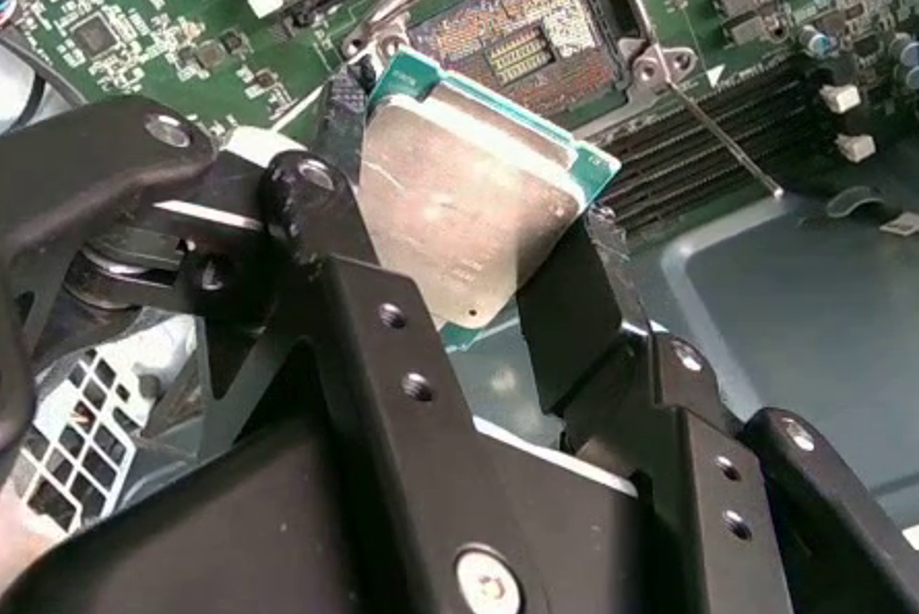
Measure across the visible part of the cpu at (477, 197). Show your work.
Real size ≈ 4.2 cm
Edge pixels: (368, 102), (546, 257)
Size in the image = √((546 - 368)² + (257 - 102)²) = 236 px
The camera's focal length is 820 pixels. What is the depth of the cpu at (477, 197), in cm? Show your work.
Distance from the camera = focal length × real size / size in the image = 820 × 4.2 / 236 = 14.6 cm
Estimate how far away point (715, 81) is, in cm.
27.8
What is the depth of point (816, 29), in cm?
26.6
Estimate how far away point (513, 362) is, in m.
0.30
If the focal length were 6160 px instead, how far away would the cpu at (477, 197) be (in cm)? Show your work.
Distance from the camera = focal length × real size / size in the image = 6160 × 4.2 / 236 = 109.6 cm
